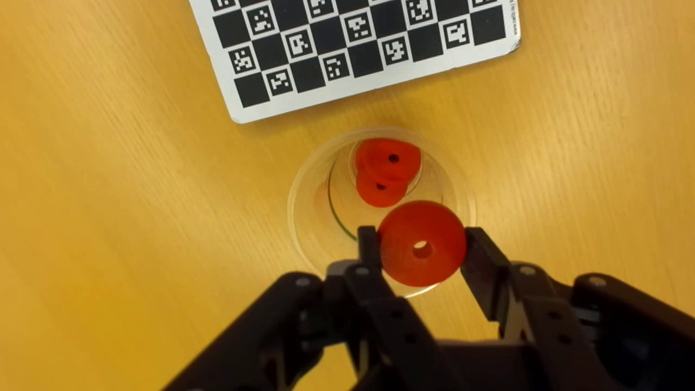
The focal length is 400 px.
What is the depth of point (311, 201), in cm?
31.8
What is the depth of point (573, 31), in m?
0.26
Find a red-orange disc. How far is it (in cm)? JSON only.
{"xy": [421, 228], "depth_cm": 15.7}
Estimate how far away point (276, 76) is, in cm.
27.0
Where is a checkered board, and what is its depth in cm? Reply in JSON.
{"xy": [302, 53], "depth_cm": 26.4}
